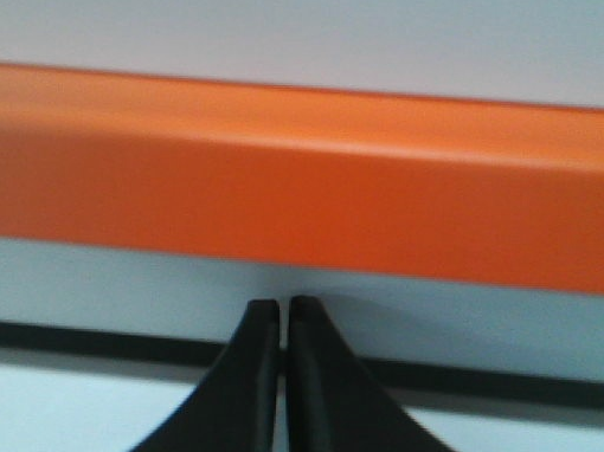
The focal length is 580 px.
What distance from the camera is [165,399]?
0.440 ft

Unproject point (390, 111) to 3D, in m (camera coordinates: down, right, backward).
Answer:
(-0.020, 0.015, -0.100)

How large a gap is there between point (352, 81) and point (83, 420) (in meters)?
0.094

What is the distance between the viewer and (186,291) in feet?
0.417

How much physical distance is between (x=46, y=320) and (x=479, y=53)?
0.364 ft

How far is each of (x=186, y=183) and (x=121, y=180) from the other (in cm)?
1.1

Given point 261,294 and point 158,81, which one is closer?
point 158,81

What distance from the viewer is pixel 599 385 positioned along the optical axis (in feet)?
0.449

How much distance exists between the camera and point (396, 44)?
0.333 feet

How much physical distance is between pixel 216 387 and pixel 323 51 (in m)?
0.060

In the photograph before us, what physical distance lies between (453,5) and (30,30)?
7.6 cm

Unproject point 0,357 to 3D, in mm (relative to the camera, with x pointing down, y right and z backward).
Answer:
(31, -71, -138)

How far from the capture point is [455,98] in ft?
0.341

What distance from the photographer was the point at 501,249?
9.4cm

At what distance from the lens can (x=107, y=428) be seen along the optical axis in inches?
5.16

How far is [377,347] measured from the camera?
13.4 centimetres

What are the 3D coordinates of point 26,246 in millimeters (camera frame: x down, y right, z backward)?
(4, -59, -125)

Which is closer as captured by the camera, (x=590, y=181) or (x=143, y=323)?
(x=590, y=181)

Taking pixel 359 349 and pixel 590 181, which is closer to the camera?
pixel 590 181

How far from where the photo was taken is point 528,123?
99 mm

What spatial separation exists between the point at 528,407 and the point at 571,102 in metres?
0.069
